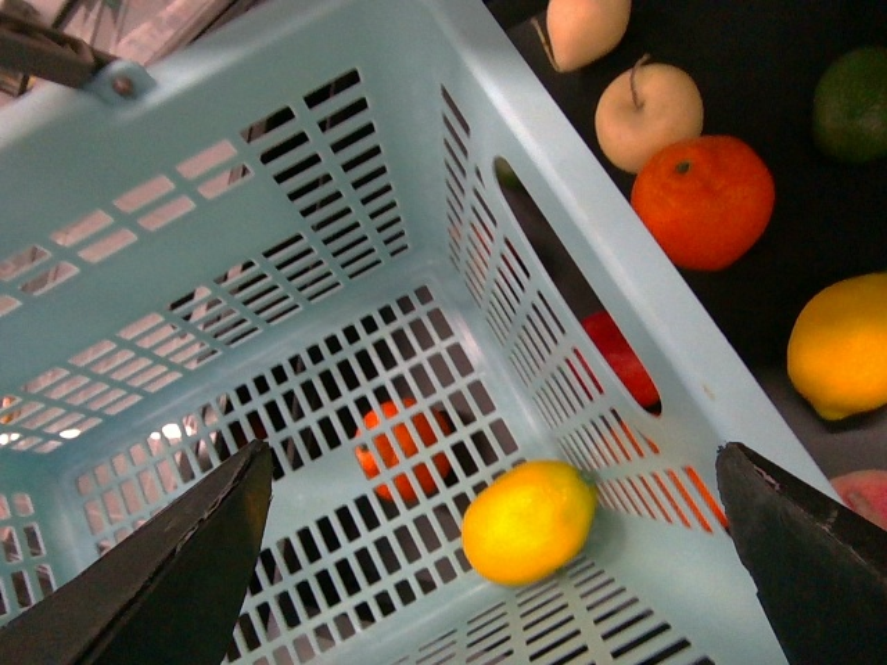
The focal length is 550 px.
end effector advance needed to reach the basket seen at (624,236) (inches)	3.0
the lemon seen at (530,520) observed depth (inches)	11.1
the basket seen at (624,236) left or right of hand	right
